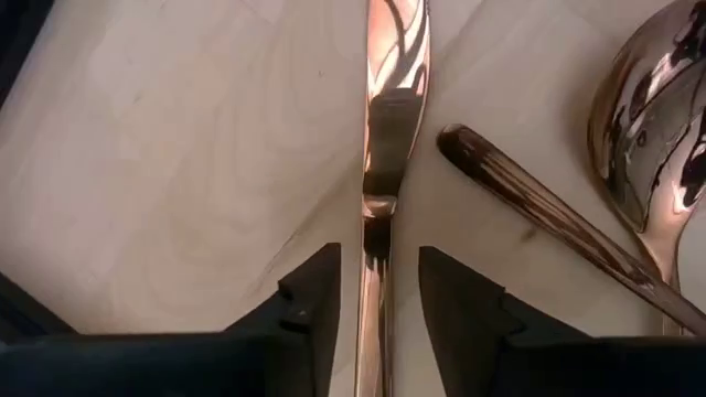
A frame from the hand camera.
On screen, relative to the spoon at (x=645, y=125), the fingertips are lower.
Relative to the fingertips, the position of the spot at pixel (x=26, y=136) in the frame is higher.
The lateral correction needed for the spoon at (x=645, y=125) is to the right.
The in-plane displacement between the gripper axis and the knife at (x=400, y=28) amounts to 0.3 centimetres to the right and 6.8 centimetres up.
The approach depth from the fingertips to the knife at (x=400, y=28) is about 2.0 centimetres.
